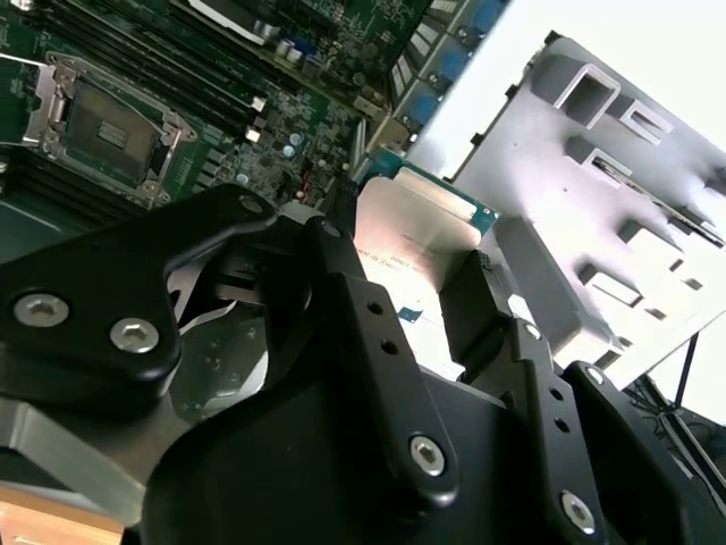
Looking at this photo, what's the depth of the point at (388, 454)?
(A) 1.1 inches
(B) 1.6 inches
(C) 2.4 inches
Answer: (C)
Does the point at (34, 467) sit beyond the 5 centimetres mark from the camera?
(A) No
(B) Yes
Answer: (B)
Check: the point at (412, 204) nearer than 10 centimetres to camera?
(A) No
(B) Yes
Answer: (A)
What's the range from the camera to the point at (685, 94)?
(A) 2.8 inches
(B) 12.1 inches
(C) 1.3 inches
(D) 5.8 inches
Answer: (B)
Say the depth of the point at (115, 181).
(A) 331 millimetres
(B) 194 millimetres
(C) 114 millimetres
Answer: (A)
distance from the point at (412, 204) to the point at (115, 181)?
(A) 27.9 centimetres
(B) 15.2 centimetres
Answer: (A)
